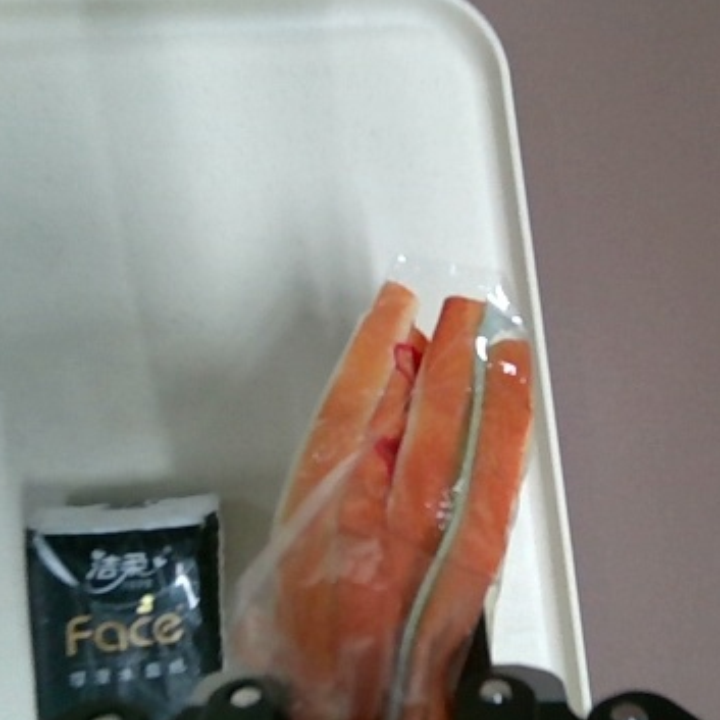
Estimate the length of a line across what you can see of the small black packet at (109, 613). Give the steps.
Physical span ≈ 5.2 cm
Edges: (29, 619), (218, 606)
Span in pixels = √((218 − 29)² + (619 − 606)²) = 189 px
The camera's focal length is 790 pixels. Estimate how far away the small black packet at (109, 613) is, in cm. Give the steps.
Depth = focal length × physical span ÷ span in pixels = 790 × 5.2 ÷ 189 = 21.7 cm
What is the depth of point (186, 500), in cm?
24.7
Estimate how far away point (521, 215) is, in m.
0.286
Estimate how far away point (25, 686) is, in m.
0.245
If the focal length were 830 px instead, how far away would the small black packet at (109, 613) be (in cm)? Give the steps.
Depth = focal length × physical span ÷ span in pixels = 830 × 5.2 ÷ 189 = 22.8 cm
